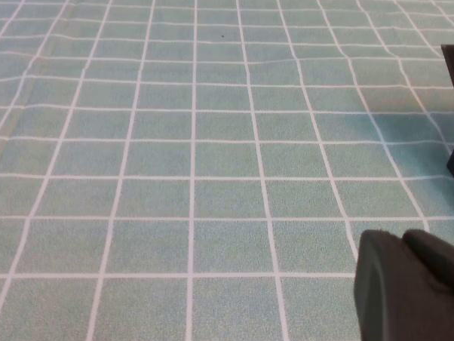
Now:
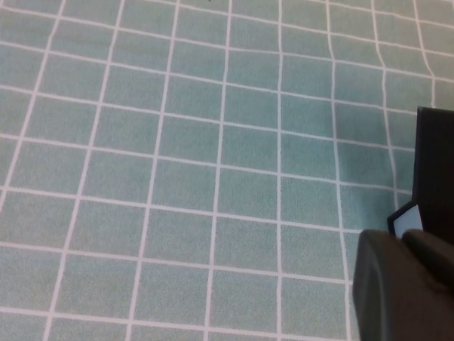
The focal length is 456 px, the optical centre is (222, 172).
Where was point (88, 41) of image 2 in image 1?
[118, 70]
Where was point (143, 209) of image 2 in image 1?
[187, 180]
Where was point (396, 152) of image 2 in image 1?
[434, 115]
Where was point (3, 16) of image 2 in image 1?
[40, 61]
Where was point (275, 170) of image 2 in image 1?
[315, 139]
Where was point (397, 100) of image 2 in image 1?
[420, 80]
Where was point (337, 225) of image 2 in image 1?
[395, 176]
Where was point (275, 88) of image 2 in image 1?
[298, 84]
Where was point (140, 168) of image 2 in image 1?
[179, 150]
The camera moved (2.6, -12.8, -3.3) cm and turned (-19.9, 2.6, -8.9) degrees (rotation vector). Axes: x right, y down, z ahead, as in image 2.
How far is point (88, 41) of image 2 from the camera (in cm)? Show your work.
Same point in image 1: (118, 70)
Lens distortion: small
With the camera's turn undone = (118, 70) rotated by (19.9, -2.6, 8.9) degrees = (111, -141)
Parallax in y = -141 − 41 = -182 px
Pixels from centre = -141 − 172 = -313 px
Depth = (focal length × move down − pixels from centre × move ahead) ÷ parallax = (456 × (-12.8) − (-313) × (-3.3)) ÷ (-182) = (-5836.8 − 1032.9) ÷ (-182) = -6869.7 ÷ (-182) = 37.7 cm
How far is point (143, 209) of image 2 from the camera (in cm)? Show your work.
Same point in image 1: (187, 180)
Lens distortion: small
With the camera's turn undone = (187, 180) rotated by (19.9, -2.6, 8.9) degrees = (175, 8)
Parallax in y = 8 − 209 = -201 px
Pixels from centre = 8 − 172 = -164 px
Depth = (focal length × move down − pixels from centre × move ahead) ÷ parallax = (456 × (-12.8) − (-164) × (-3.3)) ÷ (-201) = (-5836.8 − 541.2) ÷ (-201) = -6378 ÷ (-201) = 31.7 cm
